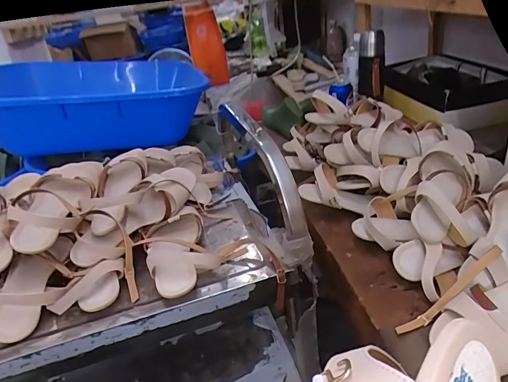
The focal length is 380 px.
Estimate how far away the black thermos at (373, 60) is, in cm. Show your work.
Edge pixels: (371, 29), (371, 97)
Real span parallel to the image plane ~ 18.3 cm
Span in the image = 97 - 29 = 68 px
Depth = focal length * real span / span in the image = 380 * 18.3 / 68 = 102.3 cm
